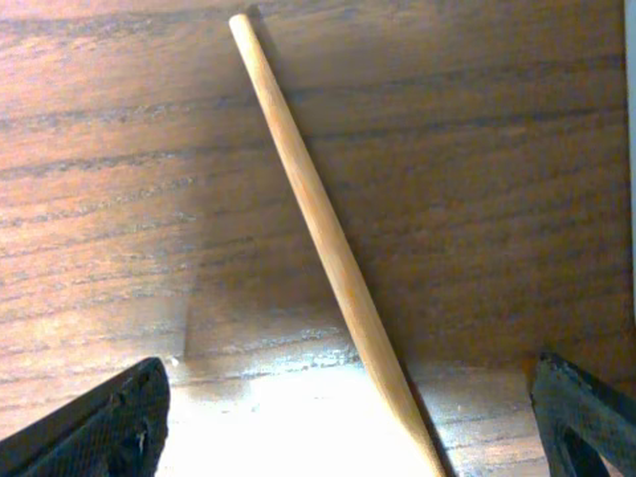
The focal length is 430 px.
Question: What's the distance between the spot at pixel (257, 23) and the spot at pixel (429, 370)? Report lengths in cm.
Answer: 9 centimetres

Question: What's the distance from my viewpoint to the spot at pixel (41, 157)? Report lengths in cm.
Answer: 11 centimetres

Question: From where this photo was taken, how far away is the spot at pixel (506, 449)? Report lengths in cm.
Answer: 10 centimetres

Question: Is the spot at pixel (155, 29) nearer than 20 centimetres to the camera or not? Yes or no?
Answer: yes

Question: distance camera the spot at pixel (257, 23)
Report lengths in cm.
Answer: 10 centimetres

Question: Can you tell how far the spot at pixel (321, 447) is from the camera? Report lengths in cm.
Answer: 11 centimetres

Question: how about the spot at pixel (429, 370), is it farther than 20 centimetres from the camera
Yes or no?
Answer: no

